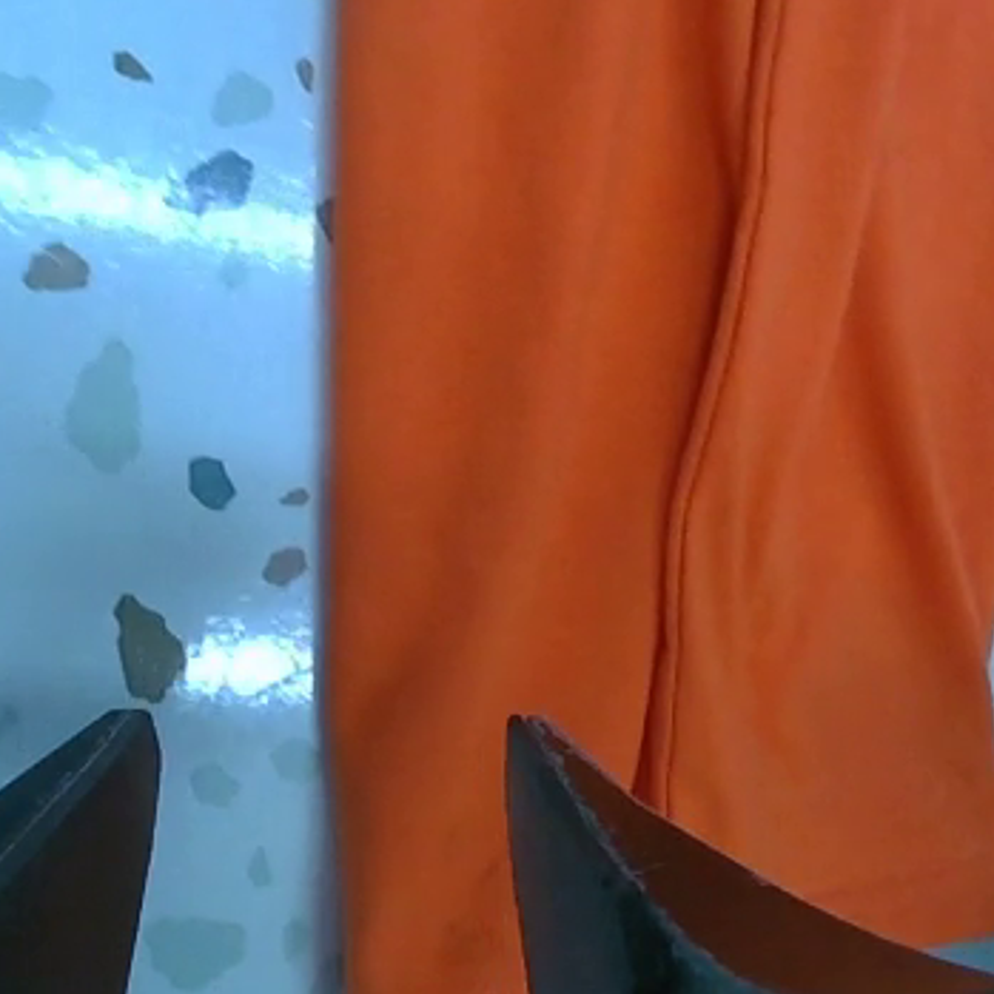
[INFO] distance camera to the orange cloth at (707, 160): 215 mm
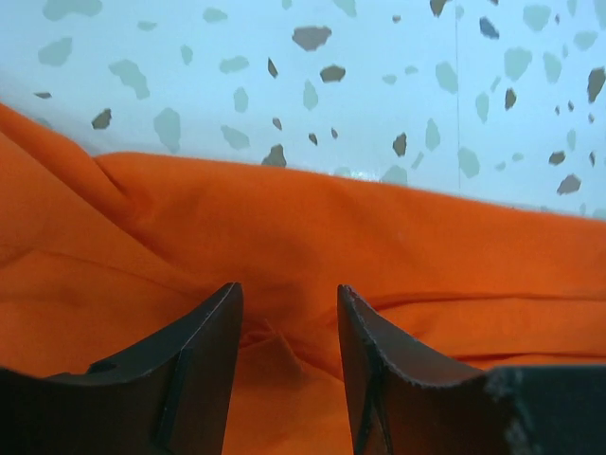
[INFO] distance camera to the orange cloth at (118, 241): 137 mm
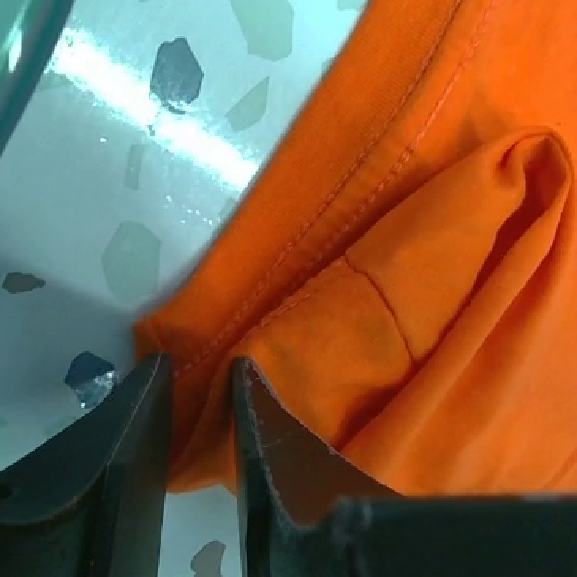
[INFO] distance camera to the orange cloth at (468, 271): 154 mm
